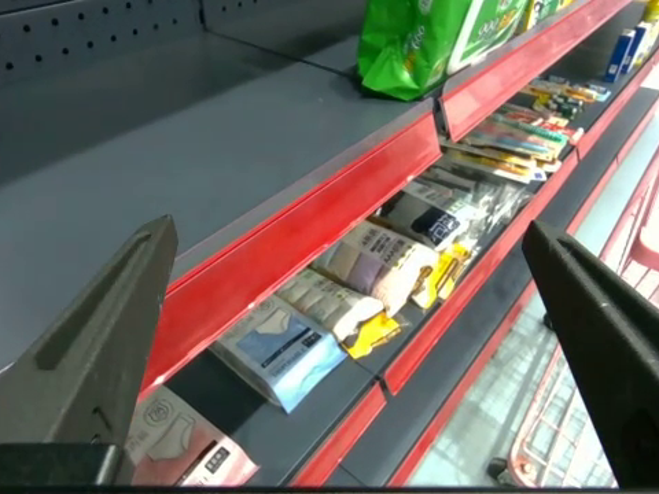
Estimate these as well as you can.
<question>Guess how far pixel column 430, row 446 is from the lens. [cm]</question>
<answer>It's 109 cm away.</answer>
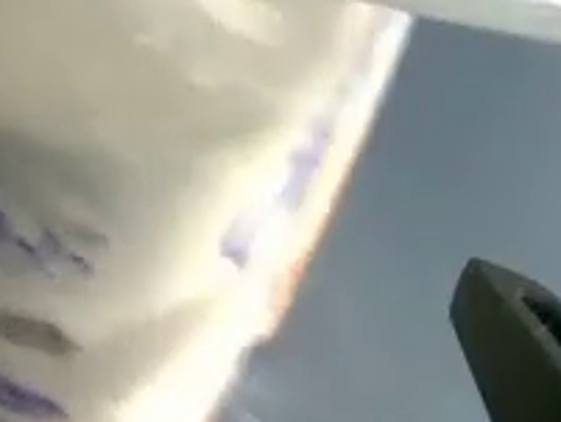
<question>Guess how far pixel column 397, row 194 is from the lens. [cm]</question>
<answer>It's 32 cm away.</answer>
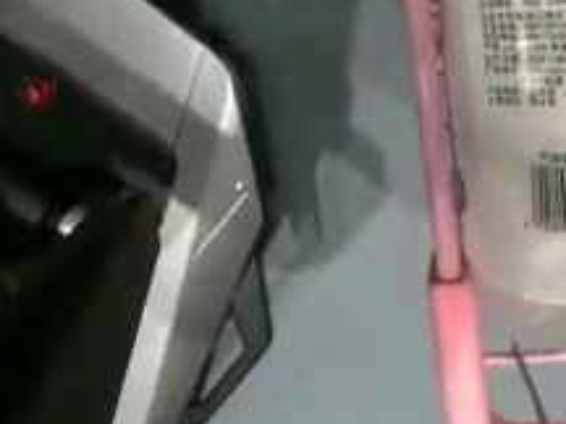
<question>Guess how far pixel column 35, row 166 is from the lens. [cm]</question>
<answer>It's 80 cm away.</answer>
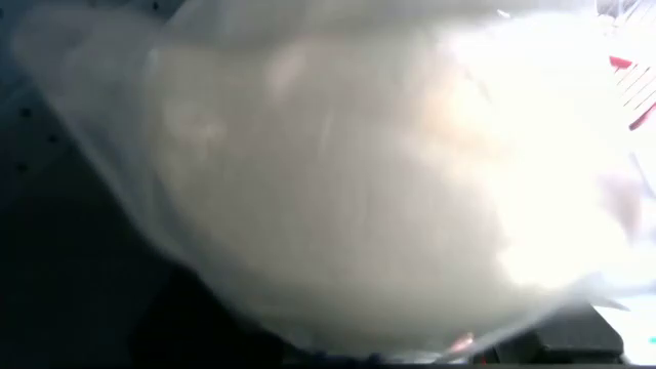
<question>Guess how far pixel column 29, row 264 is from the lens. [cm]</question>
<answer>It's 20 cm away.</answer>
